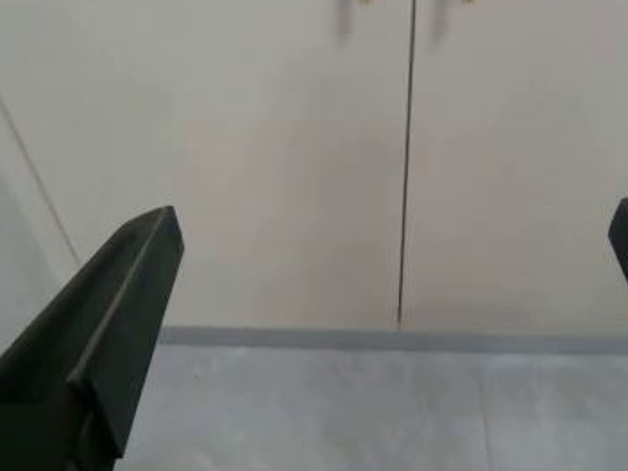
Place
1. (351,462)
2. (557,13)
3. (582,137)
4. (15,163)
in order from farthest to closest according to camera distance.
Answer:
1. (351,462)
2. (15,163)
3. (582,137)
4. (557,13)

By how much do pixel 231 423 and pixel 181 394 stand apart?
8.6 cm

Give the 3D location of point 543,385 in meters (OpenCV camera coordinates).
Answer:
(0.319, 0.210, 0.798)

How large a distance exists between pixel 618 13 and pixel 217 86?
13.62 inches

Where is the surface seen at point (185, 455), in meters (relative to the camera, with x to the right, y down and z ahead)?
(-0.165, 0.283, 0.763)

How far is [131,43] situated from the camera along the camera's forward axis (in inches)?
20.77

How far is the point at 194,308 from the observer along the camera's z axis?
2.510ft

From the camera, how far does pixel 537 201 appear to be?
601 mm

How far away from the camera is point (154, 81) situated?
55.0 centimetres

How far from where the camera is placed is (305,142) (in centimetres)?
58.0

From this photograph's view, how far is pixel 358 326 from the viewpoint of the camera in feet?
2.519

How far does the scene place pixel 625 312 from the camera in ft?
2.311

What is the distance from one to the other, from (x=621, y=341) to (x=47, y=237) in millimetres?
766

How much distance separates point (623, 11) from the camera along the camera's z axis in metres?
0.460

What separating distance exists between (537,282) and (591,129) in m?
0.212

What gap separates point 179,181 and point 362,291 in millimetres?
252

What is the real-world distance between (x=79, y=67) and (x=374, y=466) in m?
0.559

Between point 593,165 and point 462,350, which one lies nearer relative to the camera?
point 593,165

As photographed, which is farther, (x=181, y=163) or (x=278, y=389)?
(x=278, y=389)

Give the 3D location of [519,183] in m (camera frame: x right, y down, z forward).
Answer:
(0.209, -0.052, 0.587)

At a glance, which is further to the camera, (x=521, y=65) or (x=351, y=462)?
(x=351, y=462)

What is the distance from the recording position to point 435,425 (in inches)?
30.25

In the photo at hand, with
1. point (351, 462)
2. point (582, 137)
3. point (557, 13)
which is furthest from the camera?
point (351, 462)
